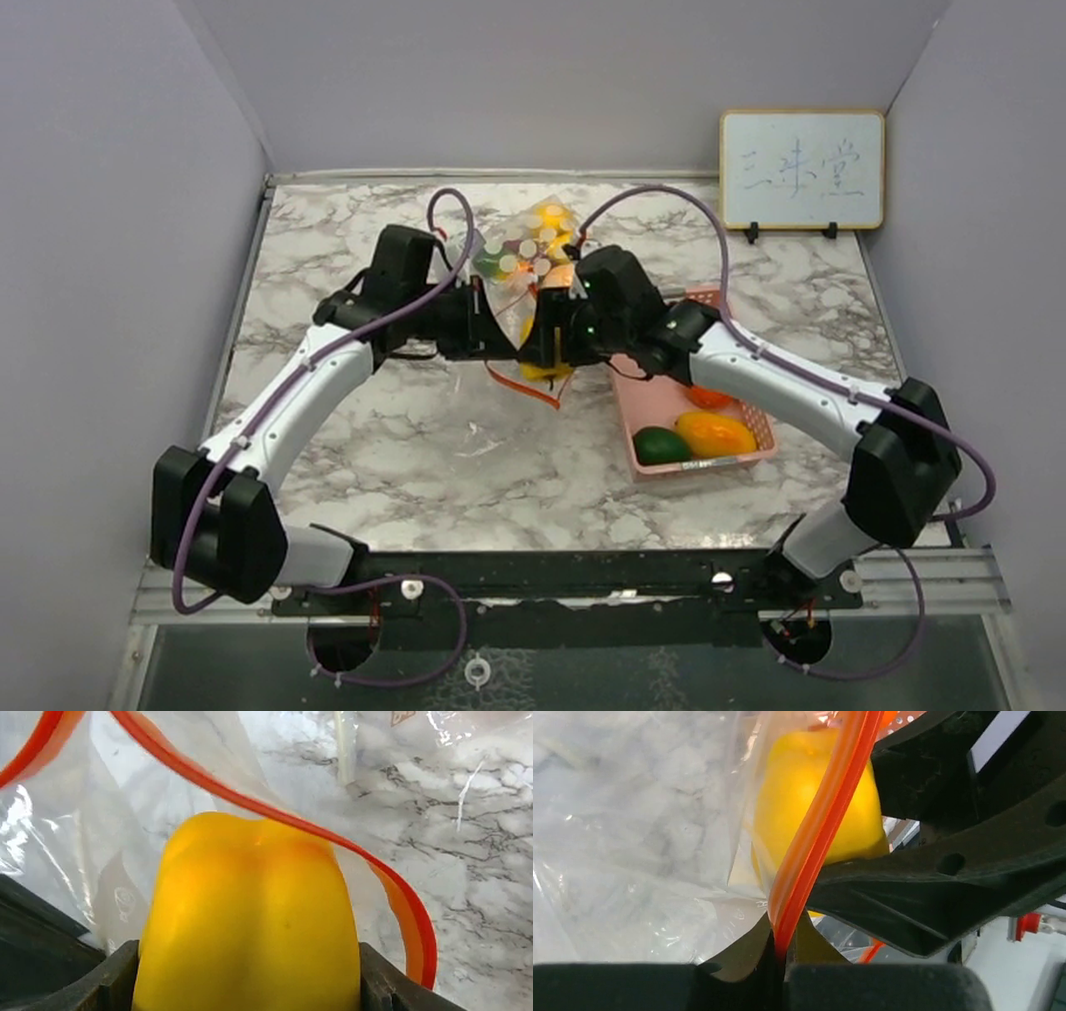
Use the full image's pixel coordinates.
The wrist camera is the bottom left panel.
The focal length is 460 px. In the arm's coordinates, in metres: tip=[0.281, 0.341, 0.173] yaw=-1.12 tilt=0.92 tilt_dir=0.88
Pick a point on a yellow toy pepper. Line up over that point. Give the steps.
Yellow toy pepper: pixel (245, 950)
Going straight down, the gripper lands at: (375, 908)
Gap right in the image ≈ 0.019 m (measured parallel to the ground, though from here the point appears left of the landing spot)
Gap up in the image ≈ 0.007 m (measured parallel to the ground, though from here the point appears below the landing spot)
Image right, in the arm's axes = (cos(yaw), sin(yaw)) = (cos(-1.12), sin(-1.12)) = (0.436, -0.900)
Image up, in the arm's axes = (-sin(yaw), cos(yaw)) = (0.900, 0.436)
Move = gap right × image right + gap up × image up = 0.019 × (0.436, -0.900) + 0.007 × (0.900, 0.436) = (0.015, -0.014) m
Goal = tip + move = (0.281, 0.341) + (0.015, -0.014) = (0.296, 0.327) m
Distance to move = √(0.015² + (-0.014)²) = 0.021 m
Lined up to begin with (within 0.02 m)? 0.021 ≥ 0.02, so no
